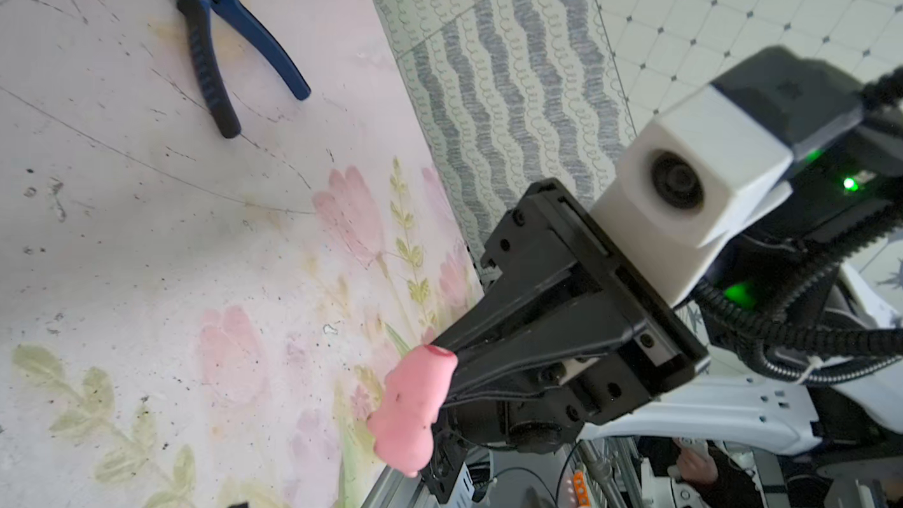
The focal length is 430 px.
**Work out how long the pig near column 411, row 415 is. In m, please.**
0.044 m

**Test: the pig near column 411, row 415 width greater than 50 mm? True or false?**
false

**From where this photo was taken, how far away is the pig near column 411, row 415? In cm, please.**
15.1 cm

